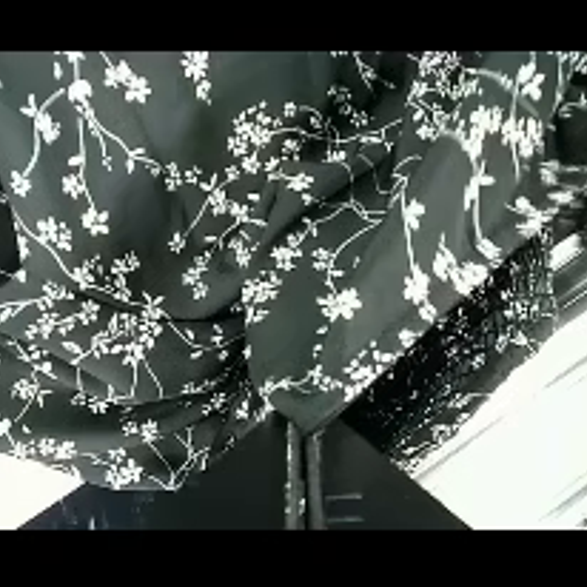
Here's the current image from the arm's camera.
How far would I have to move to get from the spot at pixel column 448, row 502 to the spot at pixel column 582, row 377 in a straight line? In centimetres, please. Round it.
Around 10 cm, point to point.
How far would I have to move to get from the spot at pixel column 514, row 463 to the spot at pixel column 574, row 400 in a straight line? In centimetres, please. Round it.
Around 5 cm, point to point.
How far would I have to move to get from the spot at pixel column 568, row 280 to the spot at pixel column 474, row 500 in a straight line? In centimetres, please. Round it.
Around 13 cm, point to point.
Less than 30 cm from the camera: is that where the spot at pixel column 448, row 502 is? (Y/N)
N.
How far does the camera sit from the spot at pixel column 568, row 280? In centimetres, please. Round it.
I'd say 38 cm.
